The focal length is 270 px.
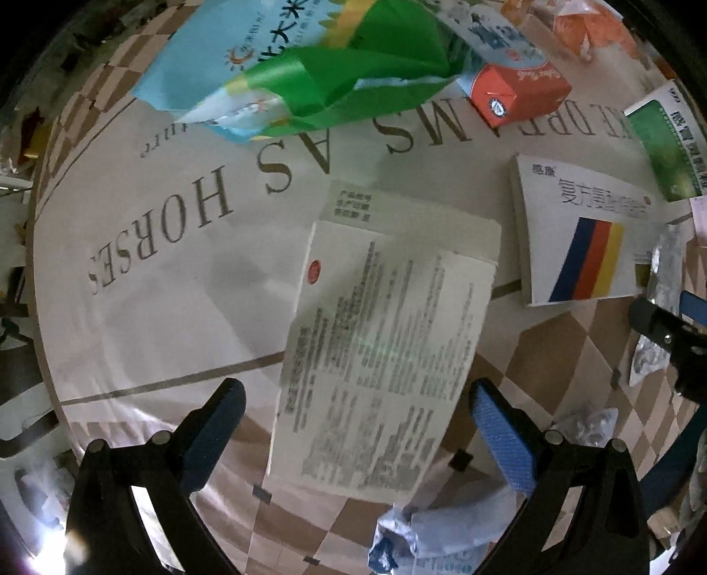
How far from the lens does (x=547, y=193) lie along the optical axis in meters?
0.08

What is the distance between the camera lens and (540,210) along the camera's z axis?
0.257 ft

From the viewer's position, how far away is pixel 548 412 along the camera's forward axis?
0.283 ft

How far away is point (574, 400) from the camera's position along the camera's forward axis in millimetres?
85

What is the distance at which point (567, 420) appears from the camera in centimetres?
8.4

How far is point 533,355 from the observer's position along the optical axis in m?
0.09

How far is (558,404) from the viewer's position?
0.281ft

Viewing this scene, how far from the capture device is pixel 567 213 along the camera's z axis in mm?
78

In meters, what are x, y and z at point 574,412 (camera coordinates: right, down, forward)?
(0.098, 0.050, 0.084)

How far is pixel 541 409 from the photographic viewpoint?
0.283 ft
